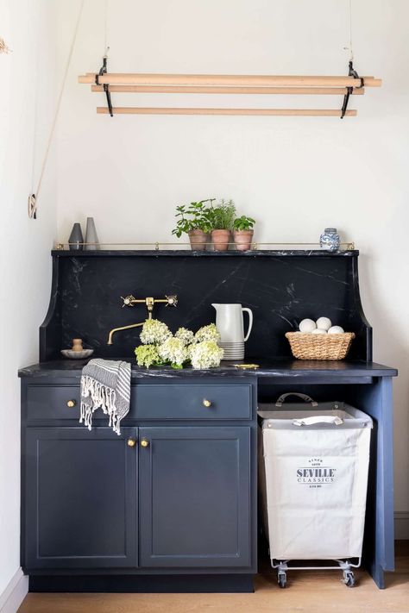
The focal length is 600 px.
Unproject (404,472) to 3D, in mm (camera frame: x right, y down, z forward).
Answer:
(1038, 861, 3141)

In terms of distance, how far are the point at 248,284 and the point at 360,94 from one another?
1.05 m

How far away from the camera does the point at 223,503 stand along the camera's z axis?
2484mm

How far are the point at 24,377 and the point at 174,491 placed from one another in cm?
77

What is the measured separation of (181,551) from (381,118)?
233 centimetres

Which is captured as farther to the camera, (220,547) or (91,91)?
(91,91)

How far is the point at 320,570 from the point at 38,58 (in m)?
2.64

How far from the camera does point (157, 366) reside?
2.59 meters

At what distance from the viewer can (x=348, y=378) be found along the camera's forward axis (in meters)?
2.55

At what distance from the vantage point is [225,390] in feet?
8.16

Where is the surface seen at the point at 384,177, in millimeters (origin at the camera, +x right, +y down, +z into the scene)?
(937, -674, 3148)

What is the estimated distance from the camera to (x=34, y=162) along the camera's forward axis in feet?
8.86

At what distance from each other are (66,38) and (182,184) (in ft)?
3.15

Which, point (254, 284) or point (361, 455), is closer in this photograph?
point (361, 455)

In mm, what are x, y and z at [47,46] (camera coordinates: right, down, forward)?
(-753, -1250, 2908)

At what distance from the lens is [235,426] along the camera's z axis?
2494 mm

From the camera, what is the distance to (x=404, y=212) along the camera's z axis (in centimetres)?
314

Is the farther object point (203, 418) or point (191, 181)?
point (191, 181)

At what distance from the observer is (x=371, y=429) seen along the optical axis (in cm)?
260

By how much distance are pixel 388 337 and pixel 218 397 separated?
1139 millimetres

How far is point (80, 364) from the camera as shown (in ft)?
8.84
